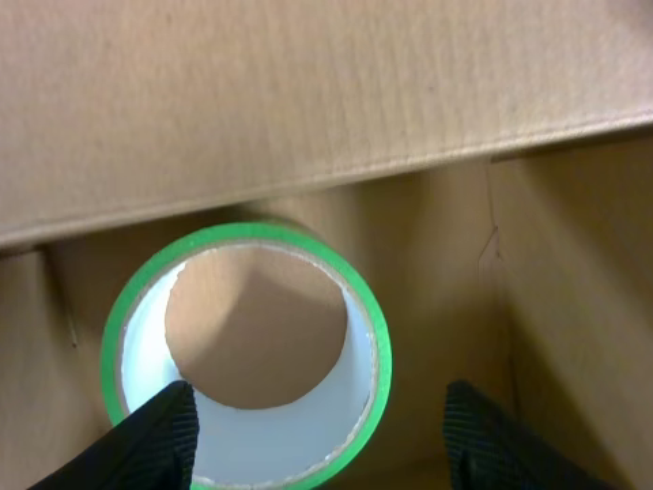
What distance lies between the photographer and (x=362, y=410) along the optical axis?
0.145 meters

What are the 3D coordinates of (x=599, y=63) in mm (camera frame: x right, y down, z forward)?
(53, -35, 85)

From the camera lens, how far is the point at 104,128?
0.077 meters

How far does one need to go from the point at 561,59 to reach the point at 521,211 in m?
0.090

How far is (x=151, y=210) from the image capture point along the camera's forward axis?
3.14 inches

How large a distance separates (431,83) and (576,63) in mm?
29

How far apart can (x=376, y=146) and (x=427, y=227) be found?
0.110 meters

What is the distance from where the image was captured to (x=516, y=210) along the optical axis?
6.70 inches

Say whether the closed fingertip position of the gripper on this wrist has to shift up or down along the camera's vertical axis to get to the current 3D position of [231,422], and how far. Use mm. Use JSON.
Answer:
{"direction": "down", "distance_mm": 38}

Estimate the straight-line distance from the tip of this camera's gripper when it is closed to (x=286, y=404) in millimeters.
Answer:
102

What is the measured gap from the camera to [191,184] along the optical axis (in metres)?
0.080

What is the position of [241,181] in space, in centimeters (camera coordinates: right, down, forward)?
(-1.6, -1.2, 8.1)

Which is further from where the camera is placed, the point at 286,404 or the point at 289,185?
the point at 286,404

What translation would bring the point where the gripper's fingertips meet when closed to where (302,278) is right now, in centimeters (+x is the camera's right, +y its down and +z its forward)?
(-0.9, -2.0, 8.9)

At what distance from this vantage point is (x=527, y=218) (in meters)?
0.164

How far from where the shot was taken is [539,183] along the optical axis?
5.98 inches

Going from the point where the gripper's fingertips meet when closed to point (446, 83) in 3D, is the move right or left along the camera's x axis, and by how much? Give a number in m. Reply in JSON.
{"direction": "right", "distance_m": 0.024}

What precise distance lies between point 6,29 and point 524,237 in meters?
0.163

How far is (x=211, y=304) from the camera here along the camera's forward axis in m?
0.181

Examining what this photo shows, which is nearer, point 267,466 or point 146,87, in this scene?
point 146,87

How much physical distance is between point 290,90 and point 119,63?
0.098 ft

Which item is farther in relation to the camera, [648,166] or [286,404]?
[286,404]

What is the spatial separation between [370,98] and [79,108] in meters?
0.051

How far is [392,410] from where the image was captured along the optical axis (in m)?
0.196

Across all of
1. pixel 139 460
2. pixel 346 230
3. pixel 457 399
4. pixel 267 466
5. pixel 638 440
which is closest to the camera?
pixel 139 460

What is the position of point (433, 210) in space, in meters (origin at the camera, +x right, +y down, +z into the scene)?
(0.045, -0.015, 0.186)

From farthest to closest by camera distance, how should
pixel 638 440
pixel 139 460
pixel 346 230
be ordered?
pixel 346 230
pixel 638 440
pixel 139 460
